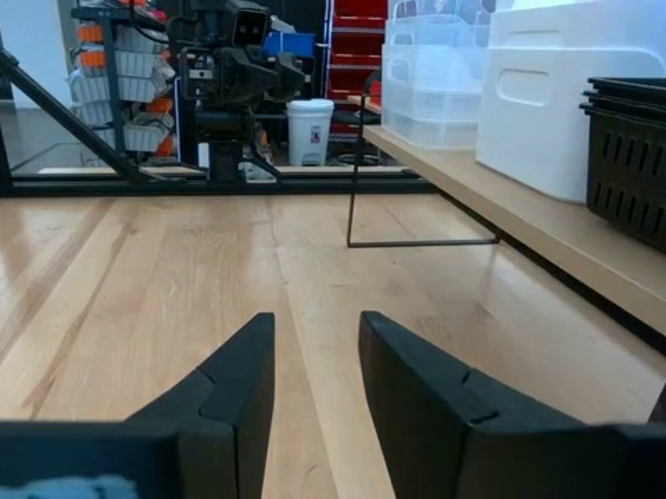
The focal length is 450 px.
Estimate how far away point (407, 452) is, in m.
0.08
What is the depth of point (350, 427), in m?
0.30
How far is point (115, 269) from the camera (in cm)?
49.5
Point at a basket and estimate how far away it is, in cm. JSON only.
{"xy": [651, 147], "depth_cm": 19.6}
